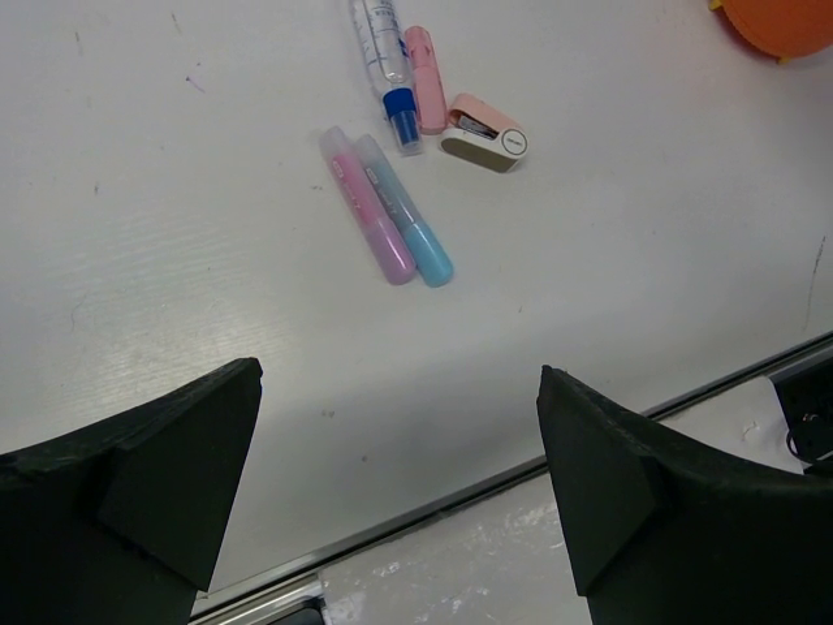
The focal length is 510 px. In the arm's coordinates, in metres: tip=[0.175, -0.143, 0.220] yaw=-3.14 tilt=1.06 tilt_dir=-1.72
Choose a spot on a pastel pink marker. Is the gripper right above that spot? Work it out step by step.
Pastel pink marker: pixel (383, 237)
Spot straight below the gripper: (327, 388)
Error right in the image ≈ 0.032 m
Error up in the image ≈ 0.105 m
Image right, in the arm's axes = (cos(yaw), sin(yaw)) = (cos(-3.14), sin(-3.14)) = (-1.000, -0.002)
Image up, in the arm's axes = (-sin(yaw), cos(yaw)) = (0.002, -1.000)
Move = error right × image right + error up × image up = 0.032 × (-1.000, -0.002) + 0.105 × (0.002, -1.000) = (-0.032, -0.105) m
New position = tip + move = (0.175, -0.143) + (-0.032, -0.105) = (0.143, -0.248) m
Distance to move = √((-0.032)² + (-0.105)²) = 0.110 m
Lined up (within 0.02 m)? 0.110 ≥ 0.02, so no
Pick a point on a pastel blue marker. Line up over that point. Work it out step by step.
Pastel blue marker: pixel (435, 266)
Spot straight below the gripper: (327, 388)
Error right in the image ≈ 0.070 m
Error up in the image ≈ 0.087 m
Image right, in the arm's axes = (cos(yaw), sin(yaw)) = (cos(-3.14), sin(-3.14)) = (-1.000, -0.002)
Image up, in the arm's axes = (-sin(yaw), cos(yaw)) = (0.002, -1.000)
Move = error right × image right + error up × image up = 0.070 × (-1.000, -0.002) + 0.087 × (0.002, -1.000) = (-0.070, -0.087) m
New position = tip + move = (0.175, -0.143) + (-0.070, -0.087) = (0.105, -0.230) m
Distance to move = √((-0.070)² + (-0.087)²) = 0.112 m
Lined up before moving (within 0.02 m)? 0.112 ≥ 0.02, so no
